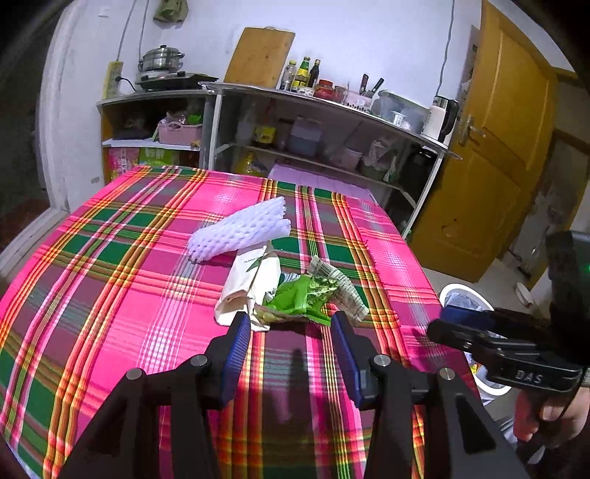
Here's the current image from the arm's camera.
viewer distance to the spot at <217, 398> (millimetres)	62
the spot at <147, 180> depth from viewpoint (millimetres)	363
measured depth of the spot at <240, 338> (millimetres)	96
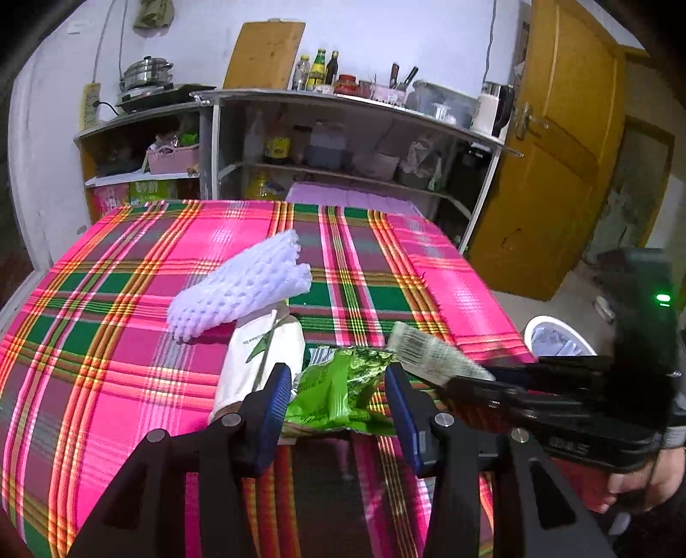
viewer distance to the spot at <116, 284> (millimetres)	198
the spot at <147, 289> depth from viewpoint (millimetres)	204
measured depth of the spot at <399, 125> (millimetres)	1044
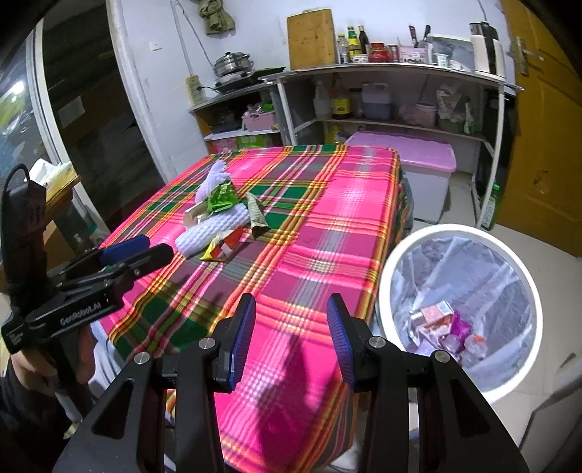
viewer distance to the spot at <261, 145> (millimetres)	1278
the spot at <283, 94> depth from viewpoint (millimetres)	929
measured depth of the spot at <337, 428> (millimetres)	151
